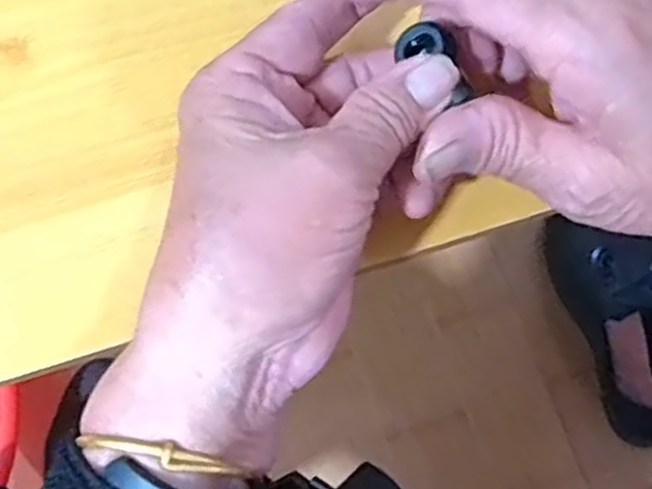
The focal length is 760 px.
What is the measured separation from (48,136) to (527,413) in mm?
590

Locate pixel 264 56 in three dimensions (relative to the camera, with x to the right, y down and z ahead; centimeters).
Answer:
(-1.8, -5.3, 21.0)

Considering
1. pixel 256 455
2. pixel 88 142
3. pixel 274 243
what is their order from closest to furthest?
pixel 274 243
pixel 256 455
pixel 88 142

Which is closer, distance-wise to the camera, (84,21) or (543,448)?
(84,21)

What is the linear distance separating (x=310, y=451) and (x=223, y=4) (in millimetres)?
518

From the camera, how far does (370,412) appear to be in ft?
2.373

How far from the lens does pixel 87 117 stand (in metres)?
0.251

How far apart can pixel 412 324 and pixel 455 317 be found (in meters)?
0.042

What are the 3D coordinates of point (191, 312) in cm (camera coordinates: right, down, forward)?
(-3.3, 1.6, 18.1)

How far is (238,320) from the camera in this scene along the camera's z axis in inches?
7.15

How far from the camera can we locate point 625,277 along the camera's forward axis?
10.07 inches

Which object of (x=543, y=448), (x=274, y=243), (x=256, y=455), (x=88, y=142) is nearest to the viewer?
(x=274, y=243)

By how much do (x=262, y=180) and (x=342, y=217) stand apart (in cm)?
2.1

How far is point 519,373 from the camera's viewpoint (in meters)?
0.740

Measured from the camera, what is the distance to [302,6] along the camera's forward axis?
0.218 metres

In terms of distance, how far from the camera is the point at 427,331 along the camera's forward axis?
0.742 m

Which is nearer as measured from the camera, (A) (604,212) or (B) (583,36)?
(B) (583,36)

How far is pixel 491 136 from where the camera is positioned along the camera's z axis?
0.205m

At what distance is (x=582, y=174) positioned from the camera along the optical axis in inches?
7.96

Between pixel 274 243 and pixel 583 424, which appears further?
pixel 583 424

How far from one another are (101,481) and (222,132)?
0.297ft

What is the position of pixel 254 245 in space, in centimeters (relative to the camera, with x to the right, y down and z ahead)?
(-1.7, 0.0, 17.8)

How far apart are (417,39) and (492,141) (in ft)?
0.124
